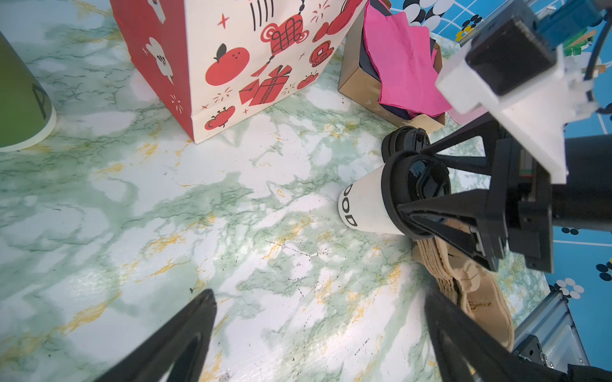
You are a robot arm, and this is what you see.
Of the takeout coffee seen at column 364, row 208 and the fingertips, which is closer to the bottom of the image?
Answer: the fingertips
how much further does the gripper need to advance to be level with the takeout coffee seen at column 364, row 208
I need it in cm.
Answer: ~14.4cm
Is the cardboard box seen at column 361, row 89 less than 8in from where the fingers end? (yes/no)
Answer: no
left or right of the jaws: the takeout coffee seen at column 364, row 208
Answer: right
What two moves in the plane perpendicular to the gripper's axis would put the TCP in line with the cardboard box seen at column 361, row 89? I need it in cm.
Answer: right by 7.5cm, then up by 4.9cm
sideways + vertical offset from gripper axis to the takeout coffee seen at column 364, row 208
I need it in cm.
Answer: right by 5.5cm, then down by 5.4cm
